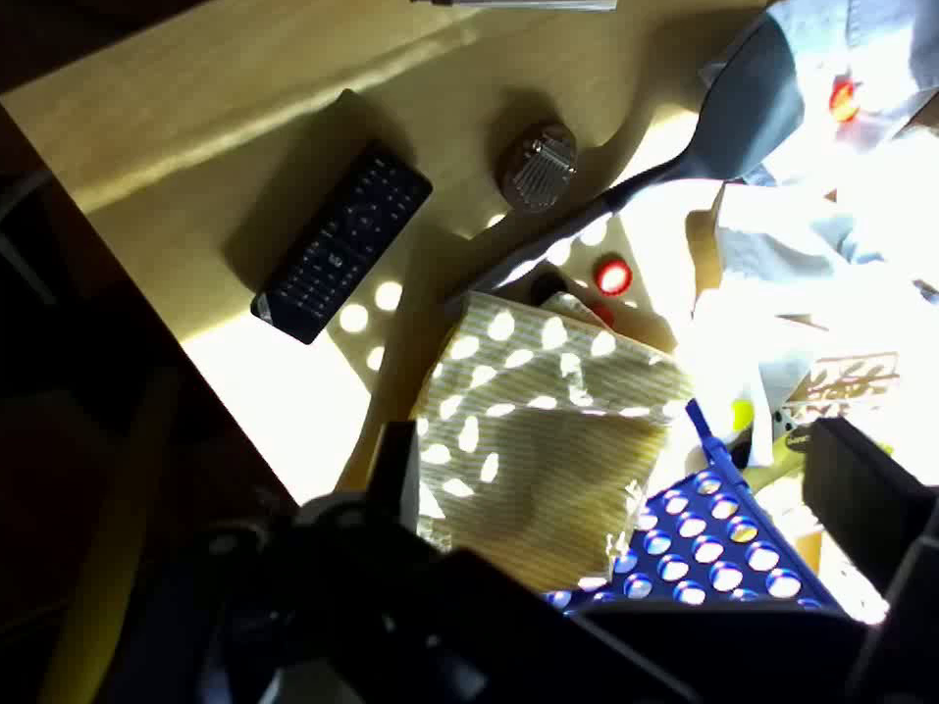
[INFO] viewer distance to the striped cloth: 626 millimeters
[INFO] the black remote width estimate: 54 millimeters
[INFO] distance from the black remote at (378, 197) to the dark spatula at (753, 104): 272 millimeters
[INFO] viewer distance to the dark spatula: 507 millimeters
